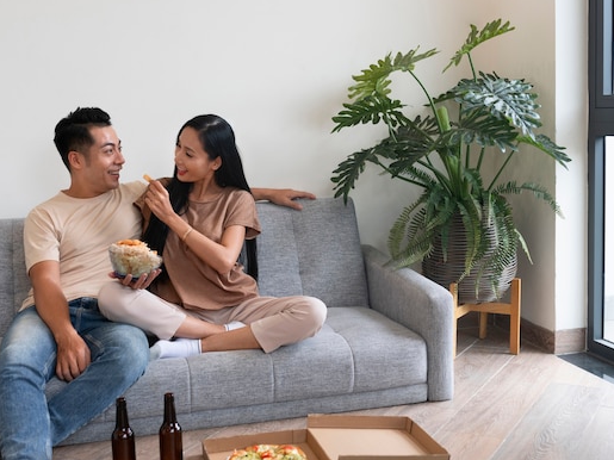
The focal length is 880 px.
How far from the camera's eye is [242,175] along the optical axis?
3.35m

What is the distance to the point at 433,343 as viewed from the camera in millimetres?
3181

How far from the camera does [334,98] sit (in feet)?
12.9

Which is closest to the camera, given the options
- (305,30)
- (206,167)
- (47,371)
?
(47,371)

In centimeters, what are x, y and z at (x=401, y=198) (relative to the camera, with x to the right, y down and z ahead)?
(44, -15, 413)

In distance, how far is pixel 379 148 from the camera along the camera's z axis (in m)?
3.63

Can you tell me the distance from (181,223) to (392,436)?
1026 millimetres

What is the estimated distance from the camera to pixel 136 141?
3.68 metres

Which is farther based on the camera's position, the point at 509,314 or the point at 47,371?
the point at 509,314

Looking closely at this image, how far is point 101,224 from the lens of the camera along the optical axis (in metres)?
3.20

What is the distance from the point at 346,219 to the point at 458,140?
0.60 metres

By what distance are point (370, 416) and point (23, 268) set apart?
1.42m

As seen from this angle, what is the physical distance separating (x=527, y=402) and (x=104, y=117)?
186cm

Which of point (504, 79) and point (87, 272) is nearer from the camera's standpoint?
point (87, 272)

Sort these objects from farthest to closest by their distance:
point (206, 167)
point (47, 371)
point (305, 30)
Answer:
point (305, 30), point (206, 167), point (47, 371)

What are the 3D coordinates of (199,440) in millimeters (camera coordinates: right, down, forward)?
(-352, 690, 2876)

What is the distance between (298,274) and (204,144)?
28.5 inches

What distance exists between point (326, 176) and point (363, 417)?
4.66ft

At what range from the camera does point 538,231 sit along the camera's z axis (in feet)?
12.7

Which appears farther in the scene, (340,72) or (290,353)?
(340,72)

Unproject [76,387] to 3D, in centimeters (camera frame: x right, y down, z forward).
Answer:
(-72, 49, 272)

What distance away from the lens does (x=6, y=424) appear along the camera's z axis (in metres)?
2.51

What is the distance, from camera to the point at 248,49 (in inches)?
149
